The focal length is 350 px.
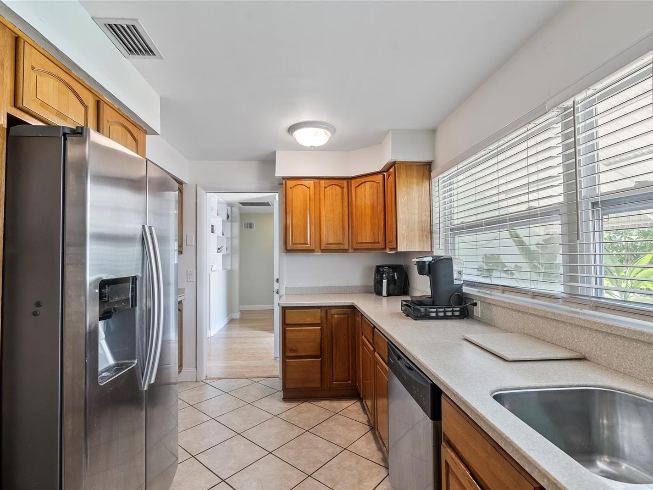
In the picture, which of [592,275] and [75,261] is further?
[592,275]

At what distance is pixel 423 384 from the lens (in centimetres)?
137

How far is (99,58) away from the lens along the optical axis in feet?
5.37

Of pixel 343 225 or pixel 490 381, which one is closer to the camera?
pixel 490 381

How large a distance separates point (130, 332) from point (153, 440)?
0.61 m

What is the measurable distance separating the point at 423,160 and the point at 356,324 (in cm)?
157

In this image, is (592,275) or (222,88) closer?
(592,275)

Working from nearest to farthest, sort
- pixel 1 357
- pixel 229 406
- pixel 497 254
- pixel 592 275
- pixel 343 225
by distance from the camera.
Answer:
1. pixel 1 357
2. pixel 592 275
3. pixel 497 254
4. pixel 229 406
5. pixel 343 225

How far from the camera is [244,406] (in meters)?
3.05

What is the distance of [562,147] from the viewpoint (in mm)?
1593

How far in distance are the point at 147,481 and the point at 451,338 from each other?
63.0 inches

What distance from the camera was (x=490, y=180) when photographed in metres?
2.17

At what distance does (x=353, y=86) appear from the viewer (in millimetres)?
2213

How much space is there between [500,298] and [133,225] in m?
1.94

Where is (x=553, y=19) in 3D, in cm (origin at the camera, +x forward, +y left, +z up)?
(157, -102, 101)

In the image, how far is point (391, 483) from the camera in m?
1.90

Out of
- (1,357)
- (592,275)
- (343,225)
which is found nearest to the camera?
(1,357)

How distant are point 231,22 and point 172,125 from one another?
1522 mm

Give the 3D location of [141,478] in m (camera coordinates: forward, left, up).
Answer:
(1.56, 0.83, -1.04)

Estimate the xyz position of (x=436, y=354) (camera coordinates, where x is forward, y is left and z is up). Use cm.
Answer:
(148, -47, -47)

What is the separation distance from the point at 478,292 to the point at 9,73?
2.54 meters

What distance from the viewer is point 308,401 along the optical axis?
3158 mm

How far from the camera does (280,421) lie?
275 cm
